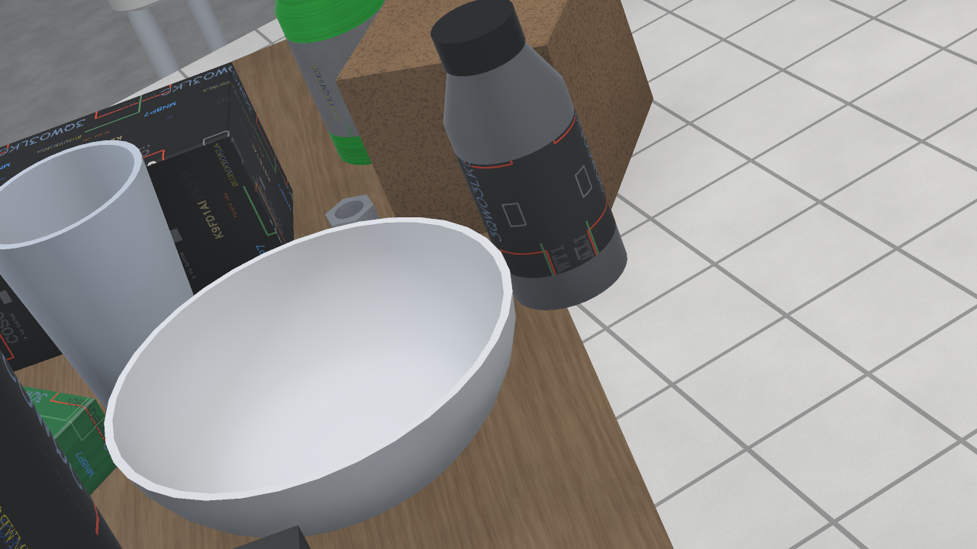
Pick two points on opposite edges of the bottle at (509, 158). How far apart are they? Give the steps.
Physical span ≈ 4.4 cm
Opposite edges: (465, 176), (582, 130)
Span in pixels = sqrt((582 - 465)^2 + (176 - 130)^2) = 126 px
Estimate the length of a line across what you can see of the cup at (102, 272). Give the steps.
Physical span ≈ 5.9 cm
Opposite edges: (23, 302), (174, 246)
Span in pixels = sqrt((174 - 23)^2 + (302 - 246)^2) = 161 px
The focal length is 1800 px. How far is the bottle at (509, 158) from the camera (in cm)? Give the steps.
Depth = focal length * physical span / span in pixels = 1800 * 4.4 / 126 = 62.9 cm
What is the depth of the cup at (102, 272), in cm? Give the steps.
Depth = focal length * physical span / span in pixels = 1800 * 5.9 / 161 = 66.0 cm
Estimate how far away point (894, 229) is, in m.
0.62
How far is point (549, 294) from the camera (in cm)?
64.9
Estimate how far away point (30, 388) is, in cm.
67.5
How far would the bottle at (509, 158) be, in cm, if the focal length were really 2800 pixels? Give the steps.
Depth = focal length * physical span / span in pixels = 2800 * 4.4 / 126 = 97.8 cm
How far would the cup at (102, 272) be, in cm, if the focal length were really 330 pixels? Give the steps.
Depth = focal length * physical span / span in pixels = 330 * 5.9 / 161 = 12.1 cm
